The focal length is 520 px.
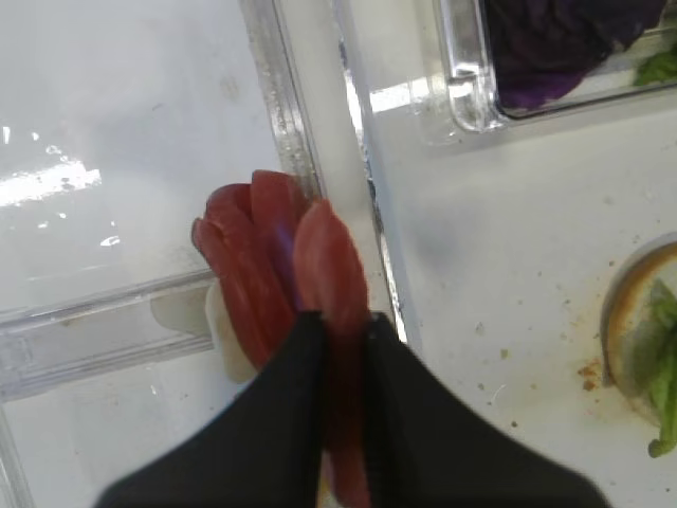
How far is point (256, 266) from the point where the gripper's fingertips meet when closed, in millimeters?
71

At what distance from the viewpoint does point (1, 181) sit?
0.765 ft

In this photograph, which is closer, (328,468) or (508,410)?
(328,468)

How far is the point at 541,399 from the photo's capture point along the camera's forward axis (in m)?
0.246

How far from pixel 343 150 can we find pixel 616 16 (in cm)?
11.8

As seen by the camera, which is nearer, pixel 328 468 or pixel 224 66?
pixel 328 468

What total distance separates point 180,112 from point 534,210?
0.166 m

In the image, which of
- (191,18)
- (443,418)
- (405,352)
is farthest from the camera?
(191,18)

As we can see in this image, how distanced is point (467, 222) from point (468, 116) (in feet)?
0.203

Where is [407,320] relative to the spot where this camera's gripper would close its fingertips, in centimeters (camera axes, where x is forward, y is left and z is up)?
(12.0, -3.0, -1.4)

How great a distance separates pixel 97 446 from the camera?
24.7 cm

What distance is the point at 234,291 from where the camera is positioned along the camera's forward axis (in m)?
0.182

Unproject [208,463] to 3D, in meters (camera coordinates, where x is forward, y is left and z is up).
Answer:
(0.062, 0.015, -0.028)

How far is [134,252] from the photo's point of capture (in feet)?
0.780

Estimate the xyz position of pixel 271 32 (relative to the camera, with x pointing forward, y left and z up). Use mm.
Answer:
(228, 30, 86)

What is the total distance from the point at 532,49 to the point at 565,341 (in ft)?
0.433

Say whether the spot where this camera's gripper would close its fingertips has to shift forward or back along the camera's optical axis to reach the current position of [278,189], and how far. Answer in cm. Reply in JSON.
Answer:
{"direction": "forward", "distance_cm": 7.8}

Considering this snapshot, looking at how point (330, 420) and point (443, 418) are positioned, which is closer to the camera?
point (443, 418)

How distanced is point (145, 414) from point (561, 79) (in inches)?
9.48

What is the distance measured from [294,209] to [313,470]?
125 millimetres

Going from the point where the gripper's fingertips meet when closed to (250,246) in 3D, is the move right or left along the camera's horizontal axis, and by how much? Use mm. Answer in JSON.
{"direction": "left", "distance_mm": 33}

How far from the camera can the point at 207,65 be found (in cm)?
23.0

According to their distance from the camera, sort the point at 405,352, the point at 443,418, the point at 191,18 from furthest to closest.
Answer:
the point at 191,18, the point at 405,352, the point at 443,418

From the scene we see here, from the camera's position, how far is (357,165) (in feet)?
0.767

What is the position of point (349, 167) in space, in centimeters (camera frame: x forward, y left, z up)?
(23.4, -0.4, 2.8)

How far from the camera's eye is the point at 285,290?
18.7 cm

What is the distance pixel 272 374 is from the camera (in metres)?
0.088
